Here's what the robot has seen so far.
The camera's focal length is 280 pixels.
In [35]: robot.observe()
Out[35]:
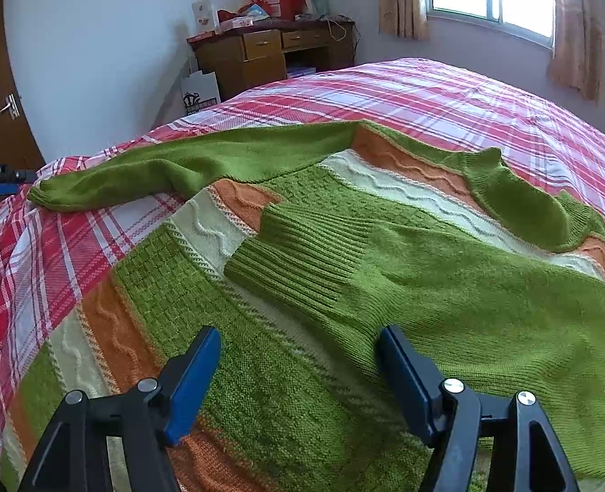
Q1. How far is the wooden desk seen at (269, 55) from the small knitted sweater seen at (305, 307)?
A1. Approximately 1736 mm.

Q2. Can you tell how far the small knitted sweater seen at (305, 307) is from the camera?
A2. I'd say 119 mm.

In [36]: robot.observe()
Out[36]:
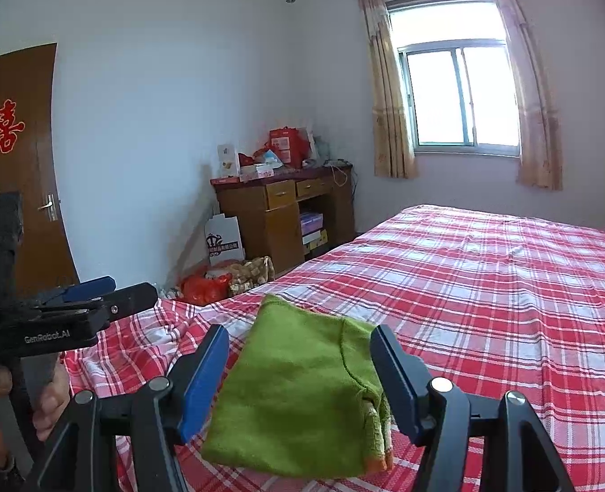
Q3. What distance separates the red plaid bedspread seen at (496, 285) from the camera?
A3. 525 mm or so.

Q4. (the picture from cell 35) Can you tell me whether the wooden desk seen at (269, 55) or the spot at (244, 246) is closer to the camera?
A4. That would be the spot at (244, 246).

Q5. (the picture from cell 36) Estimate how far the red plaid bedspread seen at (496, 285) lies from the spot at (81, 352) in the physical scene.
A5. I get 952 mm.

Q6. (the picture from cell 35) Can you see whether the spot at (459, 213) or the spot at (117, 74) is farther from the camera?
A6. I think the spot at (117, 74).

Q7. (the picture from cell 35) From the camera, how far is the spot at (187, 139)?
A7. The camera is 286 mm from the spot at (187, 139).

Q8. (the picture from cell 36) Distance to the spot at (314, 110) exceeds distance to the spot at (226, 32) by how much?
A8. 734 mm, approximately.

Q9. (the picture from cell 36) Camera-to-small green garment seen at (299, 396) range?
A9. About 274 mm from the camera.

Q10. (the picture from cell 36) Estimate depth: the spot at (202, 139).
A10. Around 1959 mm.

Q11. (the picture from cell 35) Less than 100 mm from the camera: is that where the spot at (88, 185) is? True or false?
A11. false

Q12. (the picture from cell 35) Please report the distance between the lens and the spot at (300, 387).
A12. It's roughly 99 mm from the lens.

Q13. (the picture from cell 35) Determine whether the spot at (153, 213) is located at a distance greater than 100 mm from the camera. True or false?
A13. true

